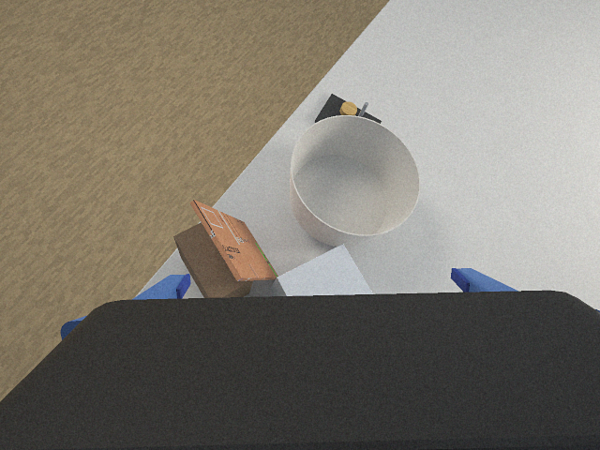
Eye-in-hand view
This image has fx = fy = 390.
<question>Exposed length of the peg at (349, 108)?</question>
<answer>about 1.1 cm</answer>
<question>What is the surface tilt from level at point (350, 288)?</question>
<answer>about 0 degrees</answer>
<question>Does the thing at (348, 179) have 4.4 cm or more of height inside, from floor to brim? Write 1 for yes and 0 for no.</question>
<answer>1</answer>
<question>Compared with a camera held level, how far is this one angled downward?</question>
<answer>about 67 degrees</answer>
